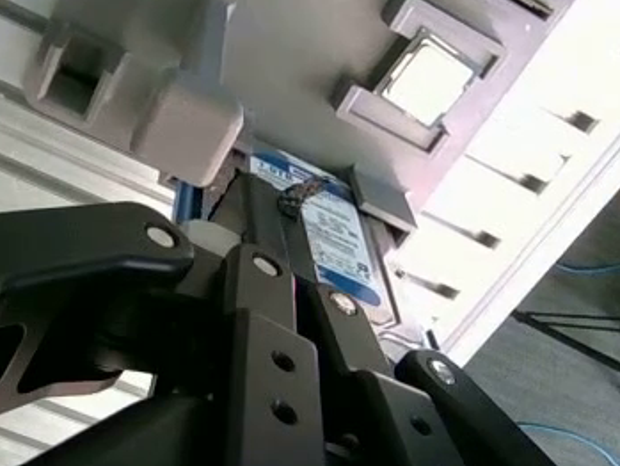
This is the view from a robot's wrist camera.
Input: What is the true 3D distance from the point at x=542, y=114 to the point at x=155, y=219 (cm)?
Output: 31.2 cm
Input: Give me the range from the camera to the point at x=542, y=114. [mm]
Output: 385 mm
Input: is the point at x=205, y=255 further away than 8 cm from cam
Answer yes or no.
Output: yes
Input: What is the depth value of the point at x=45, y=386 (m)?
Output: 0.099 m
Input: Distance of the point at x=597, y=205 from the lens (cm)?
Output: 41.3 cm
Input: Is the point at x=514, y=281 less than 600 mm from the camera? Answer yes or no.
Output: yes
